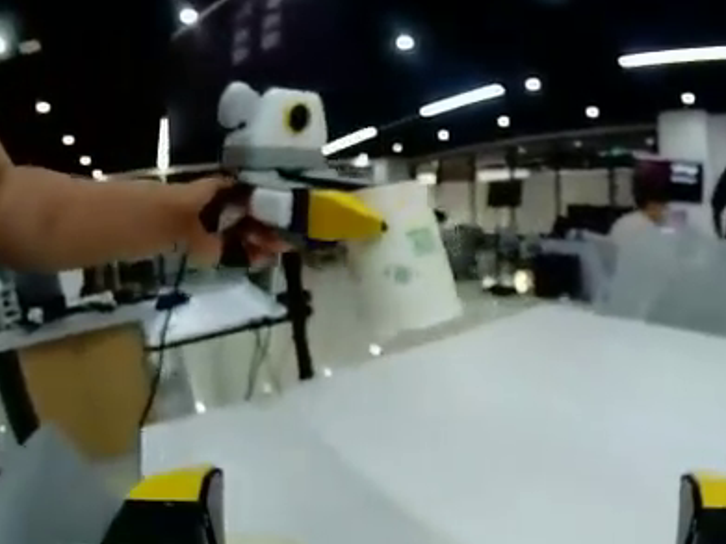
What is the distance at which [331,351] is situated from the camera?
3.42 meters

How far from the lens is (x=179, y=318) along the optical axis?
781 mm

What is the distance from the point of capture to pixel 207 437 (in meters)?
0.56

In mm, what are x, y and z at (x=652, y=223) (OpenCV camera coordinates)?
(1739, -338, 1928)

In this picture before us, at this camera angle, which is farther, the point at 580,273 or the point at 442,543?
the point at 580,273

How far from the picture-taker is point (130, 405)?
175.2 cm

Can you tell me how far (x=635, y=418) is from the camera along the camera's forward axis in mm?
459

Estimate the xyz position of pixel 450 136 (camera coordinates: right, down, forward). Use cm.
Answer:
(129.8, -215.8, 586.4)

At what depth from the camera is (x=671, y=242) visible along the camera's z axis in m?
0.88

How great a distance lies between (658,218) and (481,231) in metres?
3.93

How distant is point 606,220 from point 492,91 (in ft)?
7.22

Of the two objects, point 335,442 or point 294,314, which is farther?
point 294,314

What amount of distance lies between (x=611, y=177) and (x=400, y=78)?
3.31 metres

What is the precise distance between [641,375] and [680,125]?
5.08 metres

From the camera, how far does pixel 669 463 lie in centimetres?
33.8

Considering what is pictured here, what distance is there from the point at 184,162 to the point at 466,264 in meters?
5.04

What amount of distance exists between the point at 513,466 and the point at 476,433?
0.10 m

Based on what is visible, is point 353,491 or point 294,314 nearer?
point 353,491

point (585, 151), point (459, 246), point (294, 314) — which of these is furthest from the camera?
point (459, 246)

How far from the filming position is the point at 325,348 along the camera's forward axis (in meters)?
3.52

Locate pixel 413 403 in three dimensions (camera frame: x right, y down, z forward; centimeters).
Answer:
(7.9, 22.0, 62.9)

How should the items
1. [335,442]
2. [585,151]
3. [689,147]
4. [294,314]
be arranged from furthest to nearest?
[585,151], [689,147], [294,314], [335,442]

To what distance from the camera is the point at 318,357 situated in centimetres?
330.1
